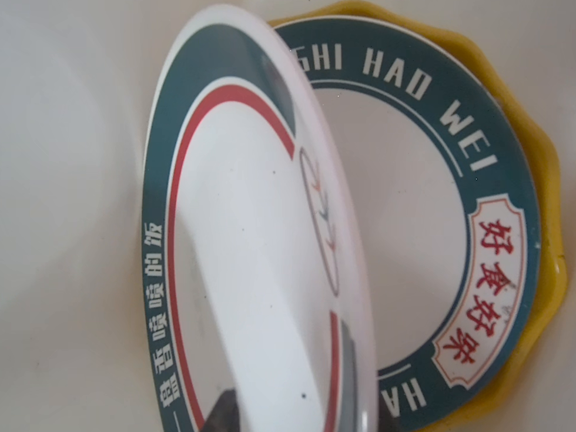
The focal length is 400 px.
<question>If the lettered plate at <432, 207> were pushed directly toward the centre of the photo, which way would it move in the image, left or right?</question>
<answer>left</answer>
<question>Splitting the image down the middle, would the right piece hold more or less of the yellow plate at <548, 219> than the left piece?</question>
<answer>more</answer>
